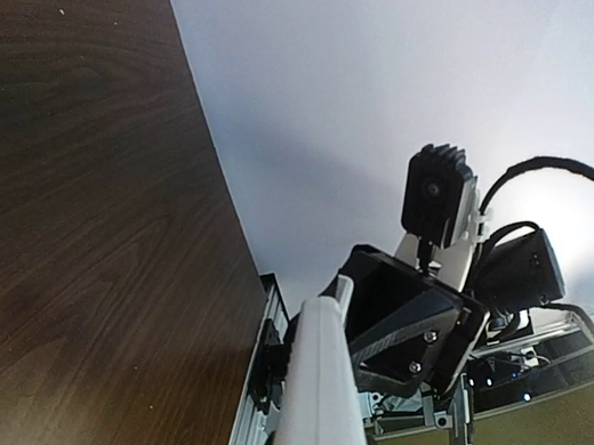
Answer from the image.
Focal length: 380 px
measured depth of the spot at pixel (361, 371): 0.178 m
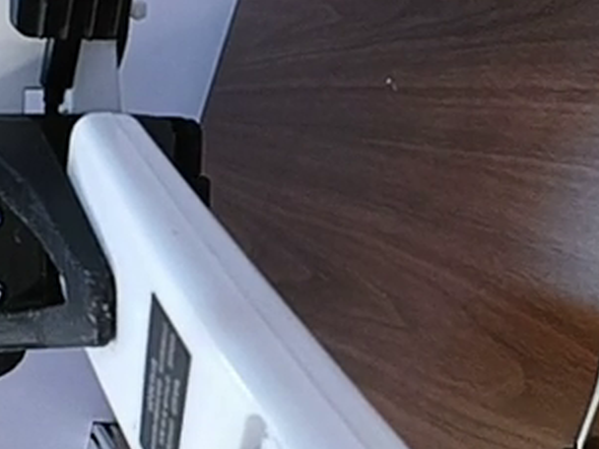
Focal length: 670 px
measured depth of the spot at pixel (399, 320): 0.374 m
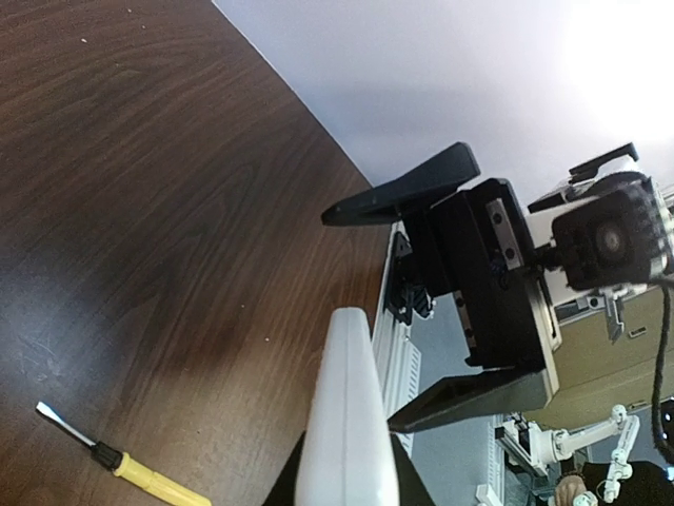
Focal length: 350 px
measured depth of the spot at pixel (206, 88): 0.413 m
